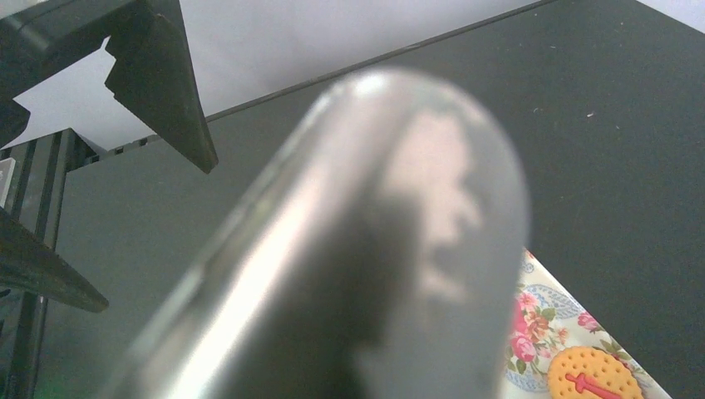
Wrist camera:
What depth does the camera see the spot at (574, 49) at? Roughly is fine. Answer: 16 in.
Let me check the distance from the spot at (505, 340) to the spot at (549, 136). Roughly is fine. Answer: 8 in.
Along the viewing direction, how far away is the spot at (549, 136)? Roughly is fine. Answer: 13 in.
